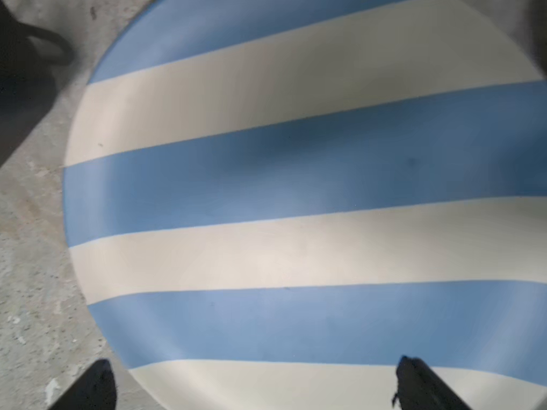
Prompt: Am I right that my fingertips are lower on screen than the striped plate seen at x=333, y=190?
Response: yes

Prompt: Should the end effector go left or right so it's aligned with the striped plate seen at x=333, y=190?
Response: right

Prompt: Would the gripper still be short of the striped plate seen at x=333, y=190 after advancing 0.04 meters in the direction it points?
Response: yes

